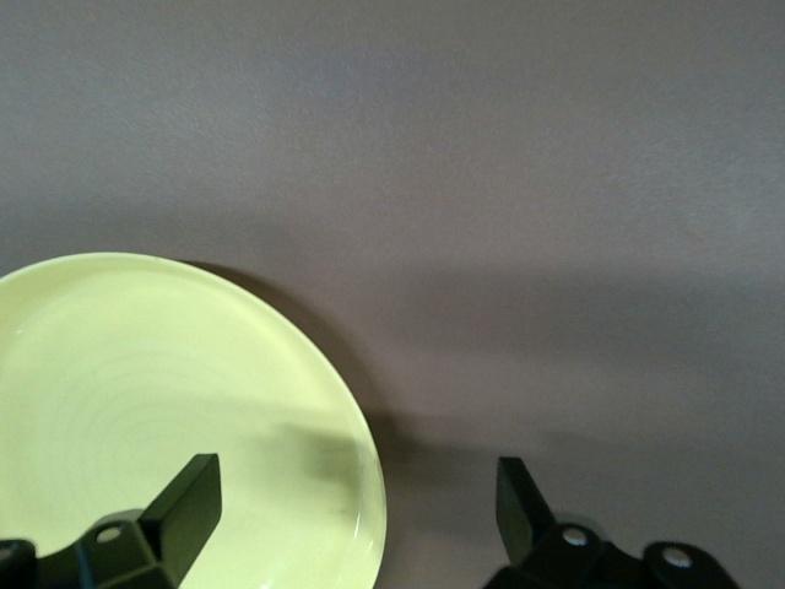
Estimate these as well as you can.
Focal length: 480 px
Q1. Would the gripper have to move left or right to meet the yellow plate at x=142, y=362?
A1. left

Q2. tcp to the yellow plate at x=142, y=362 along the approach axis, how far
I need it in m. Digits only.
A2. 0.022

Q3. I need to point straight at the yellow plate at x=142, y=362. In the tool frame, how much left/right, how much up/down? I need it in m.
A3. 0.086 to the left, then 0.032 up

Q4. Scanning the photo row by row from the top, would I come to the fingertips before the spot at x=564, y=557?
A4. yes

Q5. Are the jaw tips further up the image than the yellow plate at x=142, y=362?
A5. no

